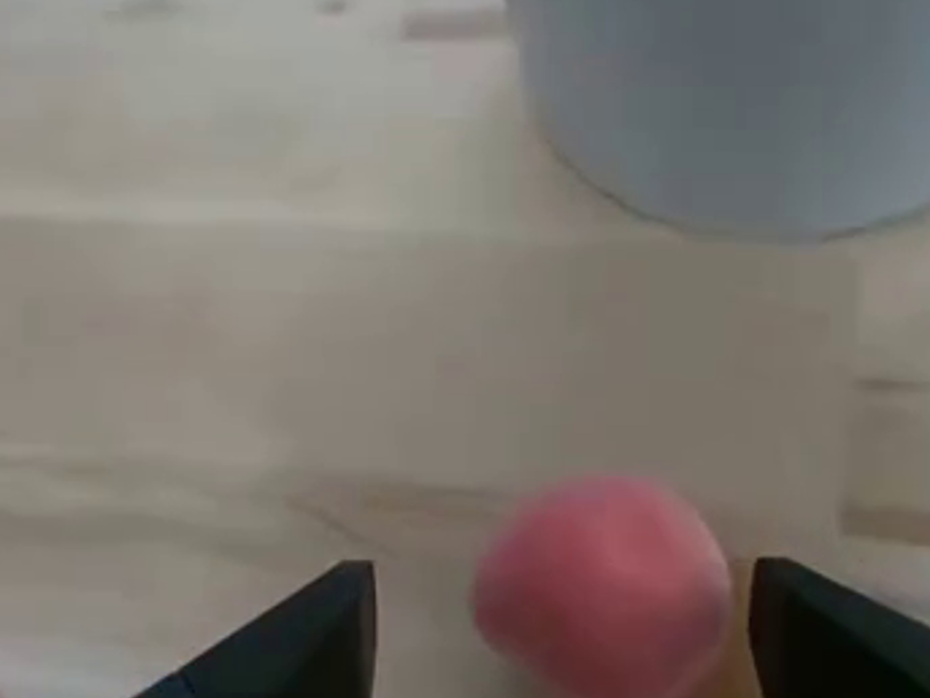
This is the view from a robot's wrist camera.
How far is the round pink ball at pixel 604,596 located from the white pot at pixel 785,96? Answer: Around 6.9cm
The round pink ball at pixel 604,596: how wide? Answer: Around 2.9cm
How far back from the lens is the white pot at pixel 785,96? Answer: Around 11.4cm
